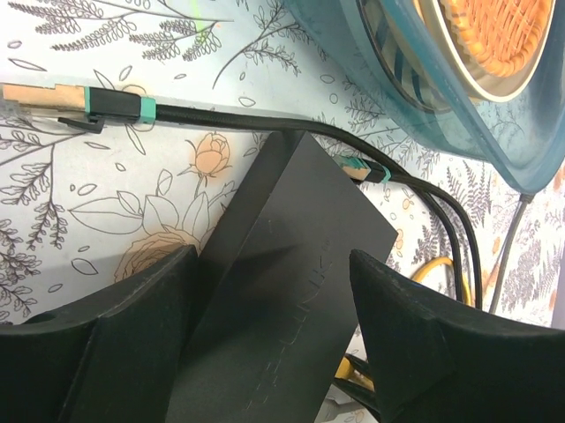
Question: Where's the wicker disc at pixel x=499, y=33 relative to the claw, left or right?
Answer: right

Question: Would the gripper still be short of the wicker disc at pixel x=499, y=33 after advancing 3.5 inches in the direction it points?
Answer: yes

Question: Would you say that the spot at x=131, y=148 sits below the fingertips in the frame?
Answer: no

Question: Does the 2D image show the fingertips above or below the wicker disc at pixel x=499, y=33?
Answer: below

